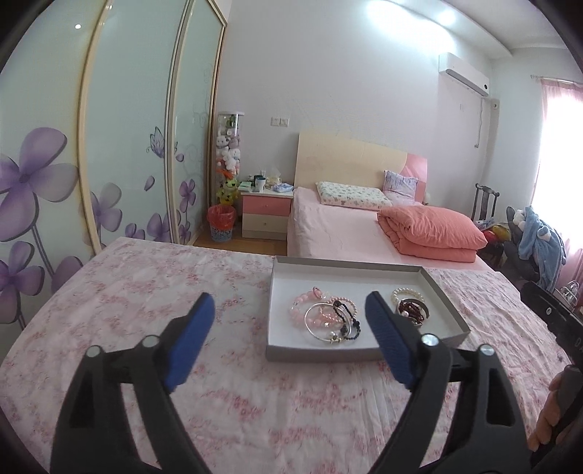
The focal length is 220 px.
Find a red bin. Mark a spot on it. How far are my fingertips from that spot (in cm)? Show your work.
Where the fingertips would meet: at (290, 296), depth ≈ 13.1 cm
Red bin: at (220, 222), depth ≈ 189.6 cm
Ahead = object depth − fingertip depth = 189.6 − 13.1 = 176.5 cm
Right of the fingertips ≈ -61.1 cm
Down from the fingertips ≈ -16.6 cm
Straight-line distance = √(ahead² + right² + down²) = √(176.5² + (-61.1)² + (-16.6)²) = 187.5 cm
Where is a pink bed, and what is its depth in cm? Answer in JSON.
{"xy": [346, 230], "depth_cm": 142.4}
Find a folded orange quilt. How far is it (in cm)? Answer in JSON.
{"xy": [430, 230], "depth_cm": 111.2}
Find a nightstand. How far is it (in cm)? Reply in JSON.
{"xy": [266, 212], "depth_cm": 199.2}
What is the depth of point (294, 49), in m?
1.63
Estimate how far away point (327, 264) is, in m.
0.42
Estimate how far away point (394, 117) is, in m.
1.93
